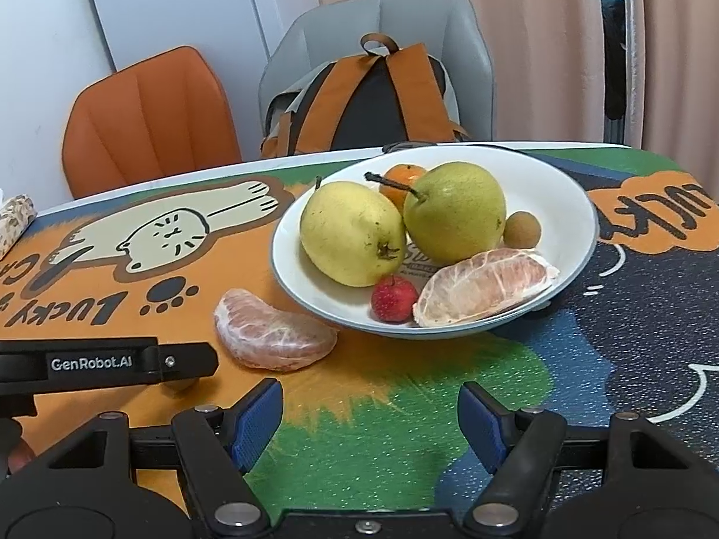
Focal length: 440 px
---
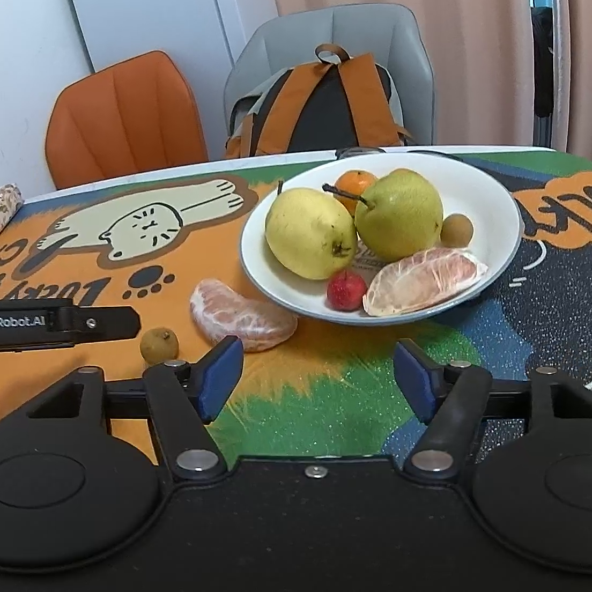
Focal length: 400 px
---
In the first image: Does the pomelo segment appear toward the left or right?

Right

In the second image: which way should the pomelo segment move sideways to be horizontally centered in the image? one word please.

Left

